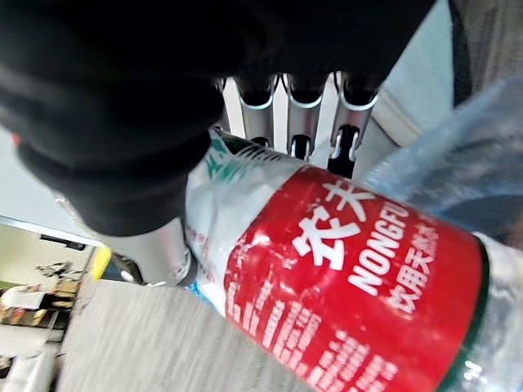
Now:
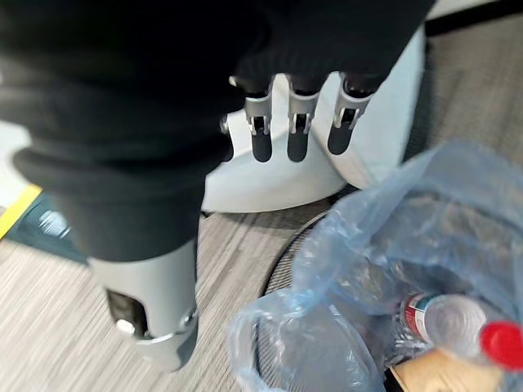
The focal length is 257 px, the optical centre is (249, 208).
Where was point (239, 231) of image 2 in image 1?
hidden
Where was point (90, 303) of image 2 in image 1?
[184, 310]
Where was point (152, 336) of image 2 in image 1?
moved
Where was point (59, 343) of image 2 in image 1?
[167, 349]
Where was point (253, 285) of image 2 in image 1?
hidden
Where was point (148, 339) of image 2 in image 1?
moved
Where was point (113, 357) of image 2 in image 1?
[218, 350]
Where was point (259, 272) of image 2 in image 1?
hidden
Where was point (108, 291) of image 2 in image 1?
on the gripper
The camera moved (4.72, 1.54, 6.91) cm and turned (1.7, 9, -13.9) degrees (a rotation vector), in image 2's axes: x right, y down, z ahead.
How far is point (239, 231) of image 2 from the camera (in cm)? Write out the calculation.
In image 1: hidden, so can't triangulate
Depth ≈ 73.7 cm
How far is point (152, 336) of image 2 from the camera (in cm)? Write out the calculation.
In image 1: it moved, so can't triangulate
Depth ≈ 6.8 cm
